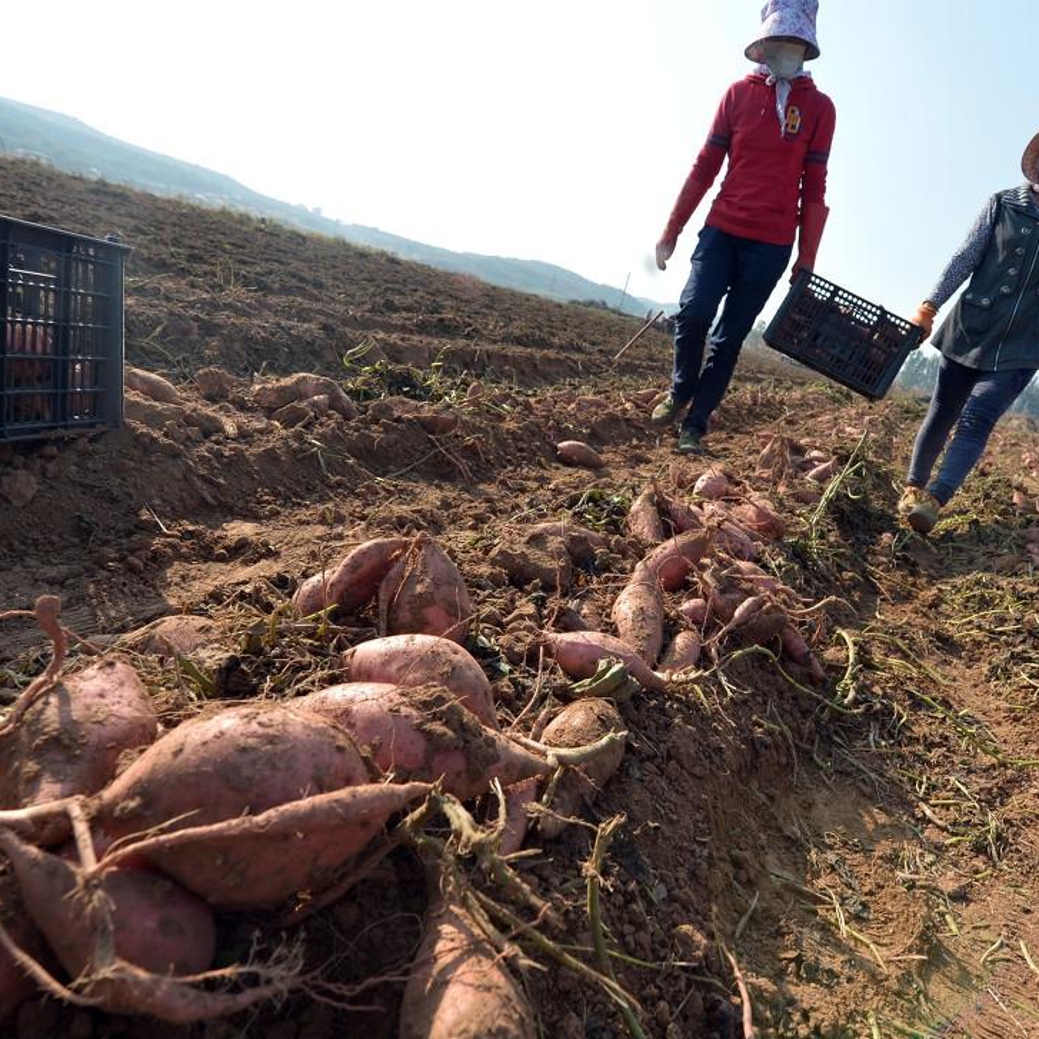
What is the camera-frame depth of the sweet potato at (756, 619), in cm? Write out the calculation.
Edge pixels: (725, 623), (787, 623)
Real span across the view ≈ 21.3 cm
Apparent span = 787 - 725 = 62 px
Focal length ≈ 830 px
Distance from the camera = focal length · real span / apparent span = 830 · 21.3 / 62 = 285.1 cm
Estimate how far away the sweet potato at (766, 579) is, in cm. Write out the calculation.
Edge pixels: (736, 560), (792, 596)
Real span across the view ≈ 24.4 cm
Apparent span = √((792 - 736)² + (596 - 560)²) = 67 px
Distance from the camera = focal length · real span / apparent span = 830 · 24.4 / 67 = 302.3 cm
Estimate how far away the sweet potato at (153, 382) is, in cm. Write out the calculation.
Edge pixels: (123, 372), (183, 400)
Real span across the view ≈ 30.6 cm
Apparent span = √((183 - 123)² + (400 - 372)²) = 66 px
Distance from the camera = focal length · real span / apparent span = 830 · 30.6 / 66 = 384.8 cm
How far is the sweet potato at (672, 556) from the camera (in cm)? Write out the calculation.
Edge pixels: (649, 573), (709, 531)
Real span across the view ≈ 26.1 cm
Apparent span = √((709 - 649)² + (573 - 531)²) = 73 px
Distance from the camera = focal length · real span / apparent span = 830 · 26.1 / 73 = 296.8 cm
